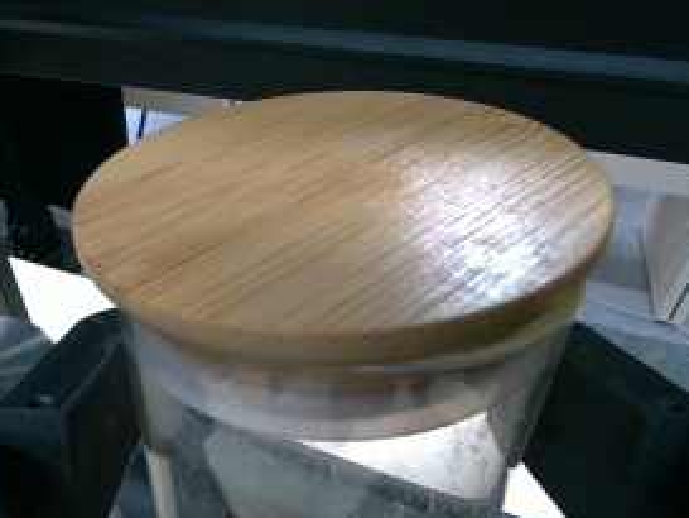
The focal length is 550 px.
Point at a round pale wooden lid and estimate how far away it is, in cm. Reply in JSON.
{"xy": [326, 228], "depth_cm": 5.3}
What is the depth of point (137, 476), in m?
0.23
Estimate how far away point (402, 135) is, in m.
0.07
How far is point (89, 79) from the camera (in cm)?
17.5
